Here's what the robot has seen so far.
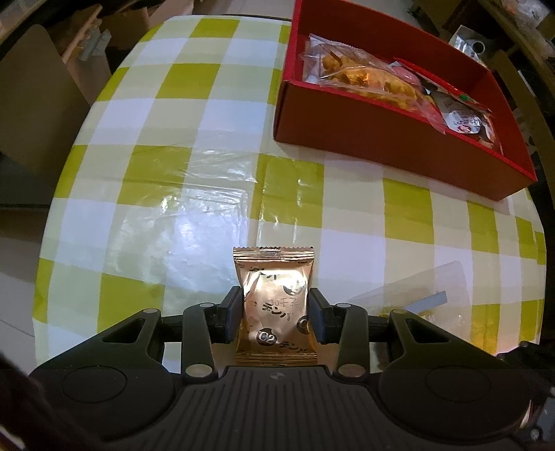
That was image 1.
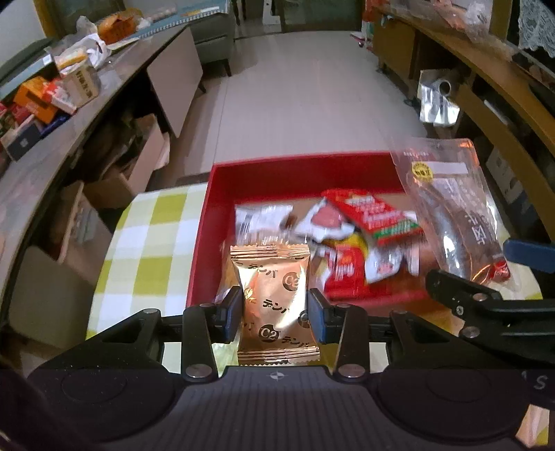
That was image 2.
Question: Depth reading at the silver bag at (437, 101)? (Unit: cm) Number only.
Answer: 63.8

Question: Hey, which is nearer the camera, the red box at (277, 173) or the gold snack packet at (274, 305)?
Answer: gold snack packet

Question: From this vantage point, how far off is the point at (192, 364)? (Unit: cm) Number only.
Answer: 6.3

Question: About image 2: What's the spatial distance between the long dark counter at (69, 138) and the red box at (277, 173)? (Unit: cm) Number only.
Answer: 37.6

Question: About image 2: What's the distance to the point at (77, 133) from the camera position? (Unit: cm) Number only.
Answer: 32.8

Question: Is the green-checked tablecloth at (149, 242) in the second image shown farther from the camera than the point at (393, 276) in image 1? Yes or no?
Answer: Yes.

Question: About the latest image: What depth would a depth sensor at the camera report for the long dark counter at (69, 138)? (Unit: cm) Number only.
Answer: 32.4

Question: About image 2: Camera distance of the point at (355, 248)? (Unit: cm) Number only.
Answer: 26.5

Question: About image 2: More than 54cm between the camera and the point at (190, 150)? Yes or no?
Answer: Yes.

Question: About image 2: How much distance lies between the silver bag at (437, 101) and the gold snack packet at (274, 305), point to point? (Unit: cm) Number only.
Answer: 85.7

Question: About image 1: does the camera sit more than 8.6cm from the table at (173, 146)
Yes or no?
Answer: Yes.

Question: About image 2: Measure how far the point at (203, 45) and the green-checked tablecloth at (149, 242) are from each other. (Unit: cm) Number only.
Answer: 118.6

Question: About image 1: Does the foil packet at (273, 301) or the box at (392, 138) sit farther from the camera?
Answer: box

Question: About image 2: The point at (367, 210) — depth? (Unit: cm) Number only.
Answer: 27.4

